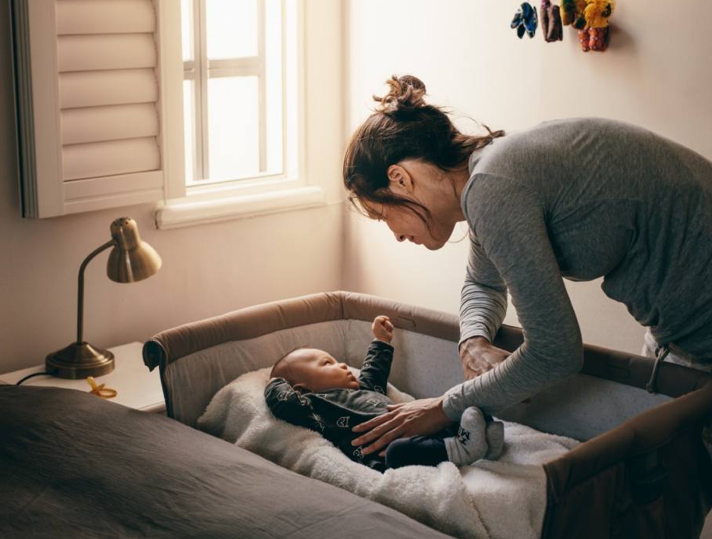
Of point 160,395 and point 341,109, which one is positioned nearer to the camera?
point 160,395

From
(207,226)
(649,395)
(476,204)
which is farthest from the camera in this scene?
(207,226)

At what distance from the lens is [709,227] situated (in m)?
1.43

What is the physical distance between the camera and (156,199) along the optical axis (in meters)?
2.43

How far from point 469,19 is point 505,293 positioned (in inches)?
40.2

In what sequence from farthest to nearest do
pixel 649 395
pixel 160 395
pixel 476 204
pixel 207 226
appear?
pixel 207 226
pixel 160 395
pixel 649 395
pixel 476 204

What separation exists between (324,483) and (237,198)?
141 cm

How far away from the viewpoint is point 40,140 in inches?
84.6

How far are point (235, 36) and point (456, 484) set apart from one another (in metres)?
1.79

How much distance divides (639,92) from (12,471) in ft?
5.34

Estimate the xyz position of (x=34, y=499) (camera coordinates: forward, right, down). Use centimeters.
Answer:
(139, -49, 35)

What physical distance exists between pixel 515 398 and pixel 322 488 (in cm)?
35

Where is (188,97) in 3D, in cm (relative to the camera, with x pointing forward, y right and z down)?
(270, -50, -51)

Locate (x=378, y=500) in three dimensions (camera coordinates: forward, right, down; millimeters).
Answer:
(1509, 38, 386)

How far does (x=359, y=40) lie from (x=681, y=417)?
5.97 ft

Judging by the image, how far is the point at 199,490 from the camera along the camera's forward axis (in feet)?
4.64

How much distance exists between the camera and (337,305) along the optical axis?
216 centimetres

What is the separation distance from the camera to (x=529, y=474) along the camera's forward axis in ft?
4.89

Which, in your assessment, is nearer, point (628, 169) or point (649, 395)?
point (628, 169)

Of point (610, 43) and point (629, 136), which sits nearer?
point (629, 136)

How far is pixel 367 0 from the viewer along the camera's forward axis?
2836mm

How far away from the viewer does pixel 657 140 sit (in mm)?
1455

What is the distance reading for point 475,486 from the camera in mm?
1475
